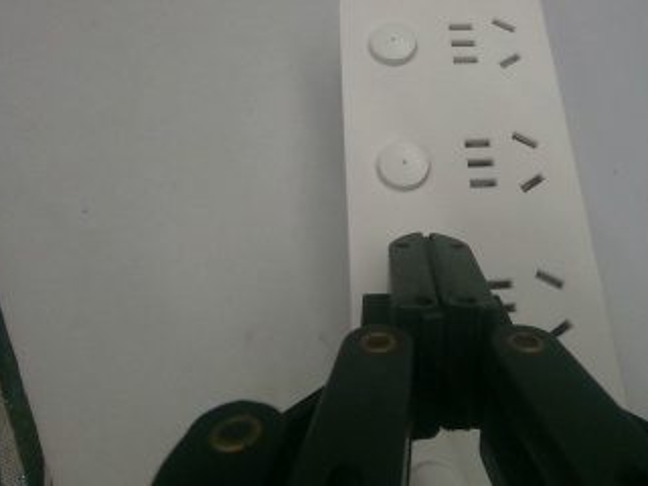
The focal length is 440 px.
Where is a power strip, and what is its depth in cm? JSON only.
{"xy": [460, 163], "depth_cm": 12.7}
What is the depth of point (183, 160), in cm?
15.7
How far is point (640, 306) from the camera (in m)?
0.149
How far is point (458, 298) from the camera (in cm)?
7.5
